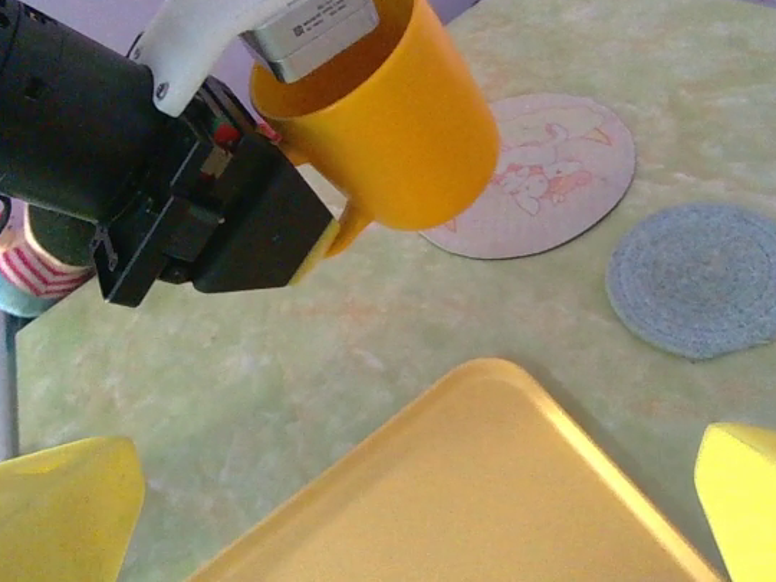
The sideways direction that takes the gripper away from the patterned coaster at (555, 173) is left.
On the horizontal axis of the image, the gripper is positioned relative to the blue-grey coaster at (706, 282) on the left.
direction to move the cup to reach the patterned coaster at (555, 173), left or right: right
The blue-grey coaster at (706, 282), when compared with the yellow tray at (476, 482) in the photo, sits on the right.
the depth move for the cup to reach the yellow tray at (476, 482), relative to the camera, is farther
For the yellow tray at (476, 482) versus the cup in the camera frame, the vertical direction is down.
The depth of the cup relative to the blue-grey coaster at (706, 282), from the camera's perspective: closer.
